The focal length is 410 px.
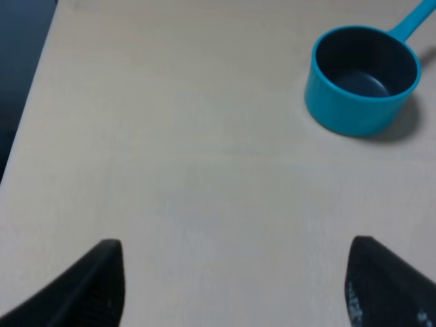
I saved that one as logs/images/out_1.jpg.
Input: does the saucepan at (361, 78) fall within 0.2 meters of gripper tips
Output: No.
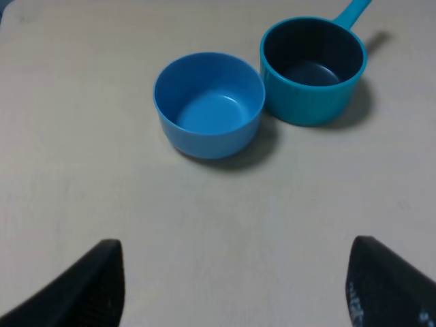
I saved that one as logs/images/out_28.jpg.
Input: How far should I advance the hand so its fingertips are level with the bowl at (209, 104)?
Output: 0.356 meters.
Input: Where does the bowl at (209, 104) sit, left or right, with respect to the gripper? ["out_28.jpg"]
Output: Left.
